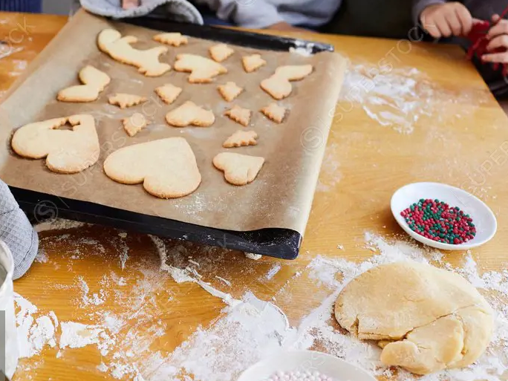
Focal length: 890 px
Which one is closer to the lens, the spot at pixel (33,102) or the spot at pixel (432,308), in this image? spot at pixel (432,308)
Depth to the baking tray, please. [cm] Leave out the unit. 81.4
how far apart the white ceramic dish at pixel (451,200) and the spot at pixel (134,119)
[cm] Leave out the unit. 34.7
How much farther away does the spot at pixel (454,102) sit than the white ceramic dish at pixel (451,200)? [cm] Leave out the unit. 17.6
